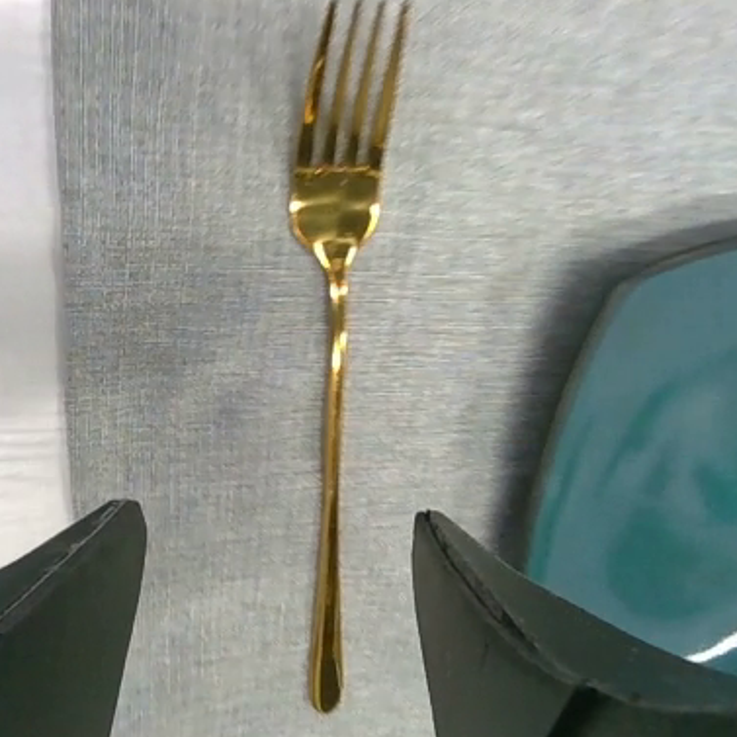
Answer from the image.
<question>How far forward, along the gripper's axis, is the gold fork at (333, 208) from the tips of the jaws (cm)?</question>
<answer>8.5</answer>
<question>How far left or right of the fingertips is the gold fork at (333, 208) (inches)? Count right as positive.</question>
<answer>0.5</answer>
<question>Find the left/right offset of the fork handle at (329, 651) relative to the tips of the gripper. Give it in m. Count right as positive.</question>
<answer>0.014</answer>
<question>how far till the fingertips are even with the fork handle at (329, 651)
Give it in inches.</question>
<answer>1.0</answer>
